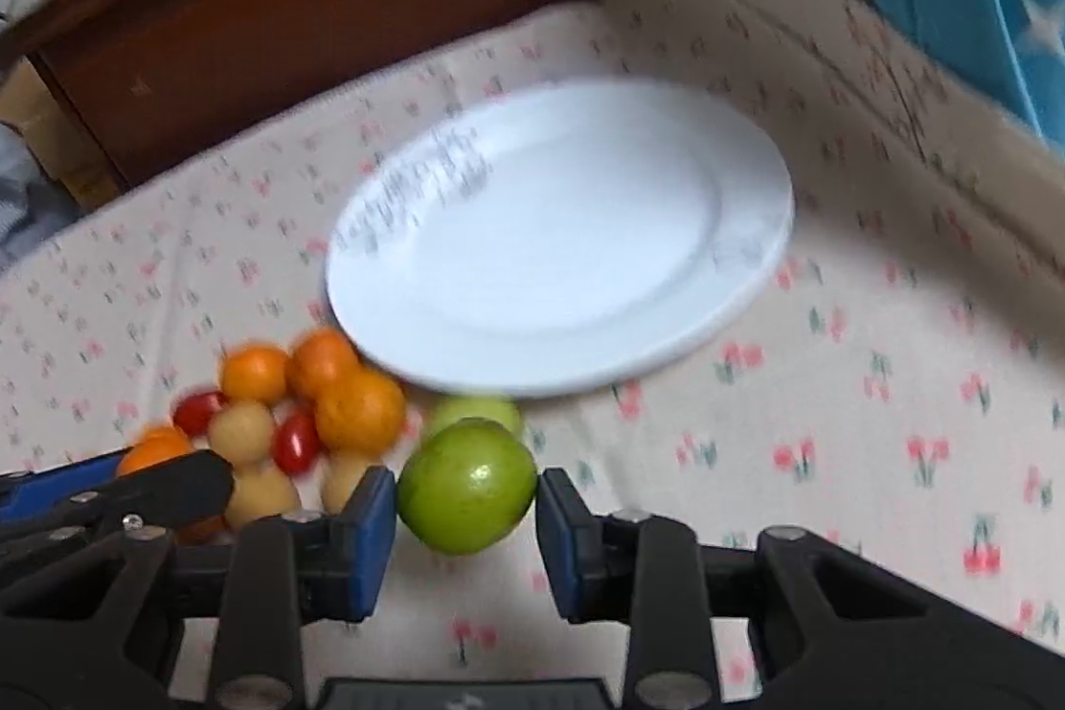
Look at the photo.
### Please say whether the small orange fruit near (363, 409) is too wide for gripper fingers that open to 50 mm. Return a boolean.
false

### Where is the small orange fruit near (363, 409) relative to the white plate near (565, 237) in the image, left or right?
left

### in the photo, does the white plate near (565, 237) have to go down or up to get to the green fruit near (469, 483)?
down

